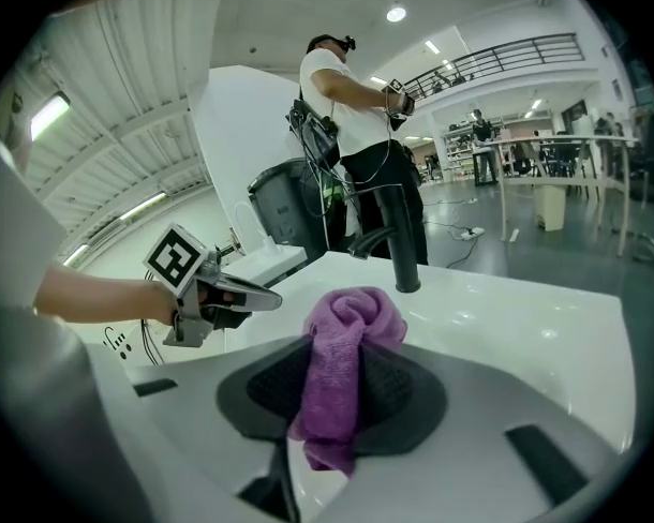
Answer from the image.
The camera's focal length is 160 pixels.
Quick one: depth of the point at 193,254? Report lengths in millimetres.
155 millimetres
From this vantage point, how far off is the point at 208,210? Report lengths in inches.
121.9 inches
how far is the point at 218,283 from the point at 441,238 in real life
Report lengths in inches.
61.4 inches
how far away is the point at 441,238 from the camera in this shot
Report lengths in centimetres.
122.3 centimetres
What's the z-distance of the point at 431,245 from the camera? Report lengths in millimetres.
1193 millimetres
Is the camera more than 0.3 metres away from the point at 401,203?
no
